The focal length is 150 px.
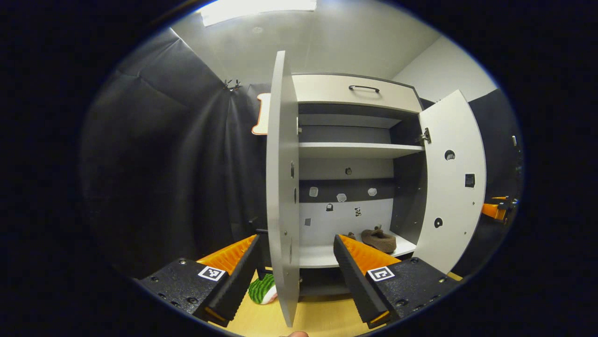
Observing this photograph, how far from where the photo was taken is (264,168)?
775 millimetres

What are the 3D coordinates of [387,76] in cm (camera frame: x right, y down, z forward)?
(83.7, -102.4, 96.9)

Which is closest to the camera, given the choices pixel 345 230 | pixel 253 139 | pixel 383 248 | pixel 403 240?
pixel 383 248

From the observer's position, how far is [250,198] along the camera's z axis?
0.767 metres

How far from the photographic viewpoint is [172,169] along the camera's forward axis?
0.379 m

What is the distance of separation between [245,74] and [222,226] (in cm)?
114.4

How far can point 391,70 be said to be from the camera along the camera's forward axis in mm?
882

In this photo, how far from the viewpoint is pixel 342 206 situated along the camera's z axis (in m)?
0.674

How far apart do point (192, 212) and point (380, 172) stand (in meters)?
0.879

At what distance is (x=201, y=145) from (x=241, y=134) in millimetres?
280

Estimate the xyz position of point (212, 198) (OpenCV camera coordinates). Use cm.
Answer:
(-41.8, 15.1, 62.4)

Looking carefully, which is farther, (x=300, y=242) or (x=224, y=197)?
(x=224, y=197)

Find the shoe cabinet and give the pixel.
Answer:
(355,150)

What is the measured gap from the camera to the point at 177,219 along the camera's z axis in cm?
37.2

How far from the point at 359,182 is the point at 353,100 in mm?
432

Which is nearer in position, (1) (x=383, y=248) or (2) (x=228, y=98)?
(1) (x=383, y=248)

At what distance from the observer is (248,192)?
0.769 m

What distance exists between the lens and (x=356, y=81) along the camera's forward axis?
16.52 inches
